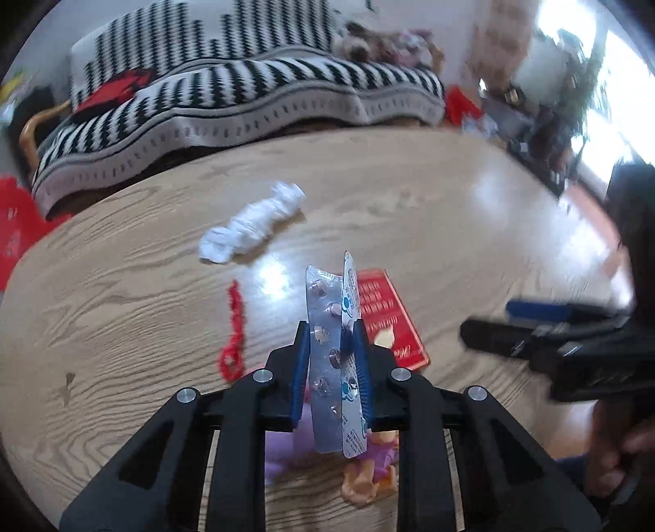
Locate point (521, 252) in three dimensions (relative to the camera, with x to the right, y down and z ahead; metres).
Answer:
(0.269, -0.018, 0.276)

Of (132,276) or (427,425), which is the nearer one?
(427,425)

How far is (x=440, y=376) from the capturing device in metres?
0.181

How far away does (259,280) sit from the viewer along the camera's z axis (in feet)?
0.726

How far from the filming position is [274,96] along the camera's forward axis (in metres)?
0.603

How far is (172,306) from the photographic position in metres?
0.196

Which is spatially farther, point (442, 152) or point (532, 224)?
point (442, 152)

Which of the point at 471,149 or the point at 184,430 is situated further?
the point at 471,149

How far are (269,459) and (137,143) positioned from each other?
78.1 cm

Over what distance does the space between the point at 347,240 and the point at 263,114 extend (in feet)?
1.971

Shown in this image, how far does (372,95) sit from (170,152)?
2.215ft

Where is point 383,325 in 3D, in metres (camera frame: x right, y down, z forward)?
(0.040, 0.044, 0.178)

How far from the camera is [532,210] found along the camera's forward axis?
346 mm

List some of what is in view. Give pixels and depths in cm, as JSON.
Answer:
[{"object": "black-and-white striped blanket", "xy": [246, 94], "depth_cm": 56.9}]

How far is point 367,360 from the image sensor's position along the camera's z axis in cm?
8.8

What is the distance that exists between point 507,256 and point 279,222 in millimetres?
288

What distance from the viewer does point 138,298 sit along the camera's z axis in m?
0.195

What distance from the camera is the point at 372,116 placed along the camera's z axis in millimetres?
771
